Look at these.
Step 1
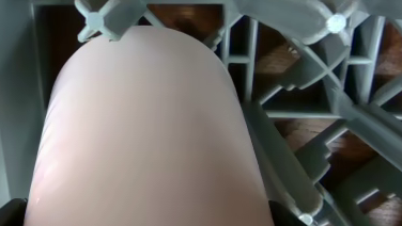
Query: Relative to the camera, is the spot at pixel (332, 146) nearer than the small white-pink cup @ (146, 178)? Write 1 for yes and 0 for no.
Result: 0
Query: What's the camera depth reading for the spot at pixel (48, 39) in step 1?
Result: Around 15.5cm.
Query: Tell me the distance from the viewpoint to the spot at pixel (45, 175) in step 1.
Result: Looks like 7.5cm.
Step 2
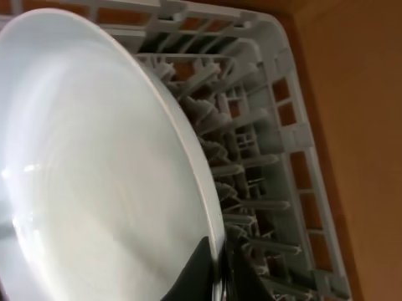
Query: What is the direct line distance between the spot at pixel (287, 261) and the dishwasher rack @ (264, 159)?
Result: Roughly 14.7cm in a straight line.
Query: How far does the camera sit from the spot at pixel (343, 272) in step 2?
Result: Somewhere near 31.3cm.
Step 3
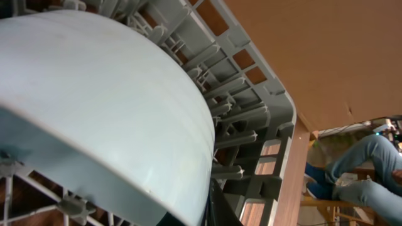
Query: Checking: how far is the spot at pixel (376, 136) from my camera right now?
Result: 133.0cm, roughly.
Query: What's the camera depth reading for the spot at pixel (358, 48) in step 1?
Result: The depth is 16.4cm.
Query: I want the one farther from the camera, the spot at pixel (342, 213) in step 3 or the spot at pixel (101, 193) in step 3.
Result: My answer is the spot at pixel (342, 213) in step 3.
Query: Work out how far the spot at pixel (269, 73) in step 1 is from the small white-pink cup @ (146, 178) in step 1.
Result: About 11.3cm apart.
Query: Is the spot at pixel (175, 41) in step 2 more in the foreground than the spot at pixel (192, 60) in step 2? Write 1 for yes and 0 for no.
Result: 1
